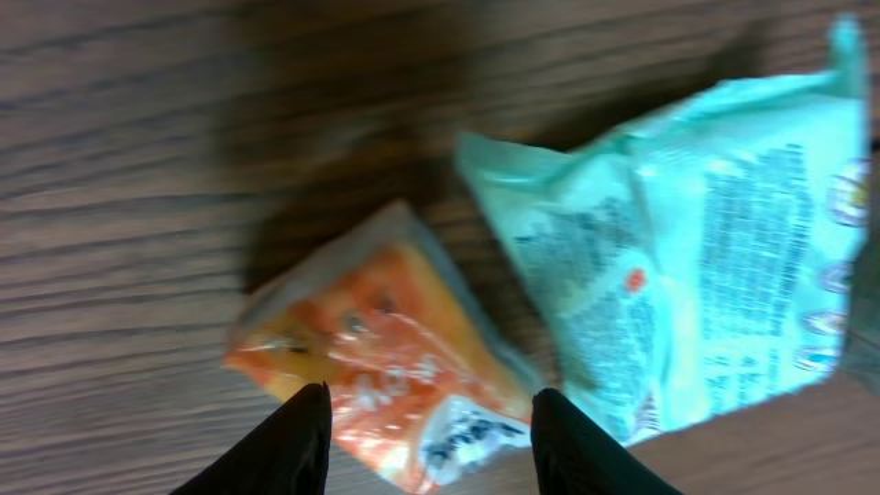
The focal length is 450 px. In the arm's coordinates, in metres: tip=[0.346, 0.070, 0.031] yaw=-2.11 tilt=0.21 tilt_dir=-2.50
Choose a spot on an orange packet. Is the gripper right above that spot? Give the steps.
Orange packet: pixel (367, 323)
Going straight down, the gripper lands at: (425, 366)
Offset right in the image ≈ -0.013 m
Offset up in the image ≈ 0.012 m
Image right, in the arm's axes = (cos(yaw), sin(yaw)) = (cos(-2.11), sin(-2.11)) = (-0.513, -0.858)
Image up, in the arm's axes = (-sin(yaw), cos(yaw)) = (0.858, -0.513)
Move = offset right * image right + offset up * image up = -0.013 * (-0.513, -0.858) + 0.012 * (0.858, -0.513) = (0.017, 0.005) m
New position = tip + move = (0.346, 0.070) + (0.017, 0.005) = (0.363, 0.075) m
Length of the move = sqrt(0.017^2 + 0.005^2) = 0.018 m
Lined up (within 0.02 m)? 0.018 < 0.02, so yes
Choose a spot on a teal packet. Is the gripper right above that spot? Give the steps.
Teal packet: pixel (679, 228)
Going straight down, the gripper lands at: (425, 366)
Offset right in the image ≈ 0.056 m
Offset up in the image ≈ 0.033 m
Image right, in the arm's axes = (cos(yaw), sin(yaw)) = (cos(-2.11), sin(-2.11)) = (-0.513, -0.858)
Image up, in the arm's axes = (-sin(yaw), cos(yaw)) = (0.858, -0.513)
Move = offset right * image right + offset up * image up = 0.056 * (-0.513, -0.858) + 0.033 * (0.858, -0.513) = (0.000, -0.065) m
New position = tip + move = (0.346, 0.070) + (0.000, -0.065) = (0.346, 0.005) m
Length of the move = sqrt(0.000^2 + (-0.065)^2) = 0.065 m
Lined up (within 0.02 m)? 0.065 >= 0.02, so no
